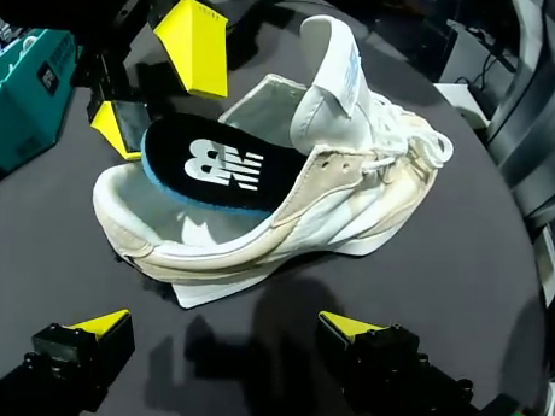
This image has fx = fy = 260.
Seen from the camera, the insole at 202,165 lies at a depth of 4.3 inches.
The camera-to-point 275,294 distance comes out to 7.6 inches.
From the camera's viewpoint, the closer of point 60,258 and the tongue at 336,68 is the tongue at 336,68.
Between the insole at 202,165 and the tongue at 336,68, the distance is 2.8 inches.
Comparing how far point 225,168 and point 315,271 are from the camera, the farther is point 315,271.
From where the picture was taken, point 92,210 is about 8.6 inches away.
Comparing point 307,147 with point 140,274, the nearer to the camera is point 307,147.
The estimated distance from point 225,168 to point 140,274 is 5.6 inches.
